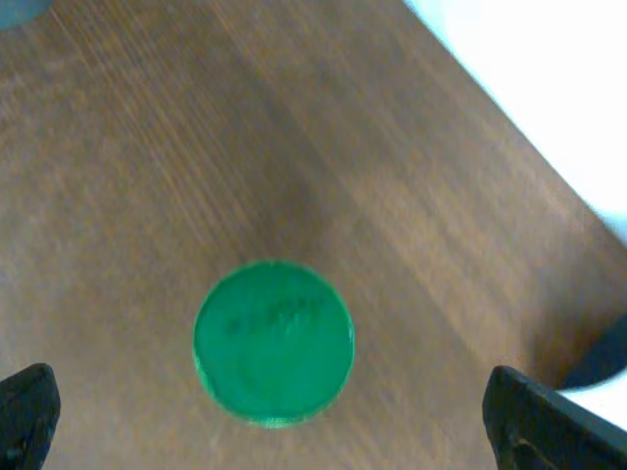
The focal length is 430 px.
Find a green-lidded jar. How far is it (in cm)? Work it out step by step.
Pixel: (274, 328)
Edges: (216, 286), (331, 400)
Size in pixels = √((331 - 216)² + (400 - 286)²) = 162 px
Real size ≈ 6.4 cm
Depth = focal length · real size / size in pixels = 430 · 6.4 / 162 = 17.0 cm
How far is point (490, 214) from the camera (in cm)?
29.8
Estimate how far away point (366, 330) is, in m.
0.261
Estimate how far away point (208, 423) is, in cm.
23.4
